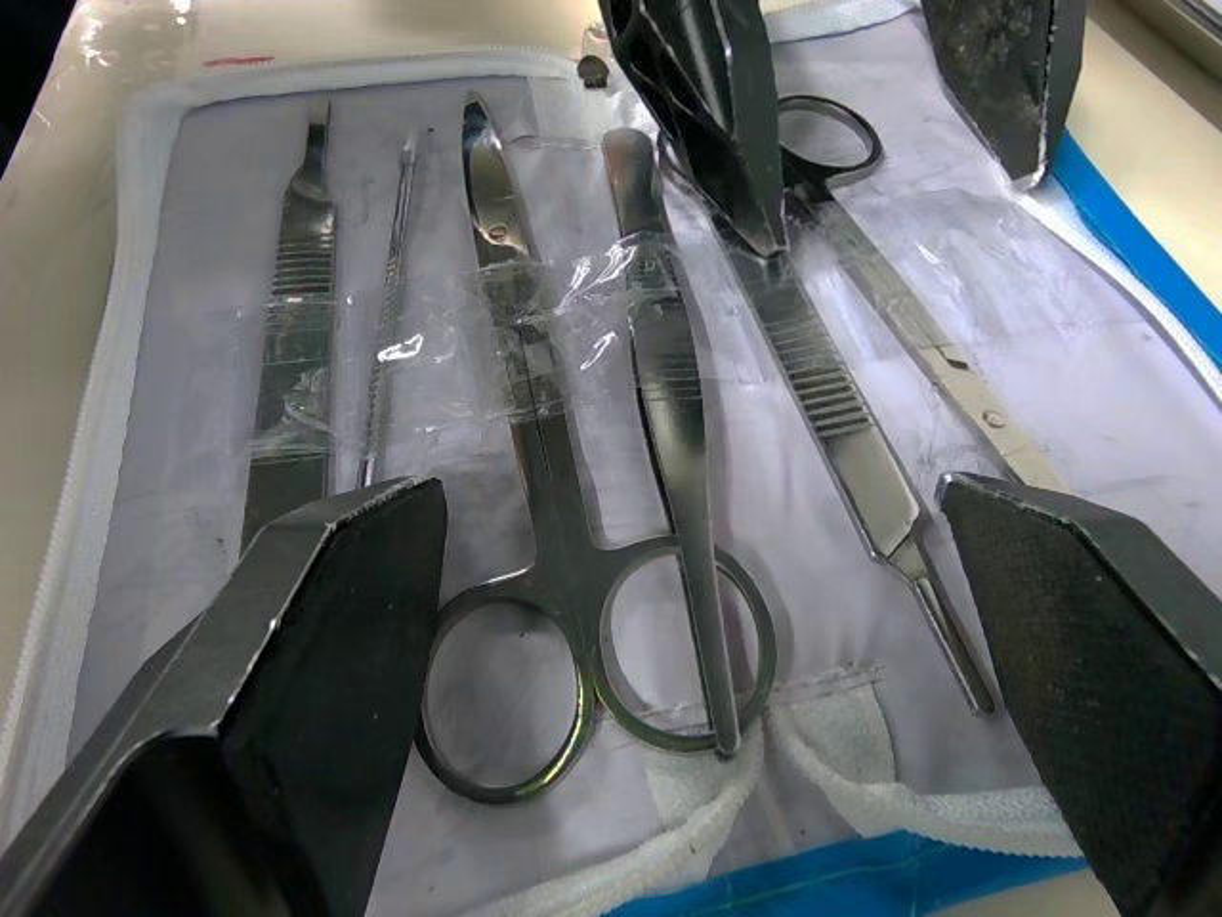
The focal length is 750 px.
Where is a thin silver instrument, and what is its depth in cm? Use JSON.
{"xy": [291, 453], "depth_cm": 10.8}
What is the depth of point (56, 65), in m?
0.169
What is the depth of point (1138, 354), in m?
0.120
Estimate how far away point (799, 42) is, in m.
0.169
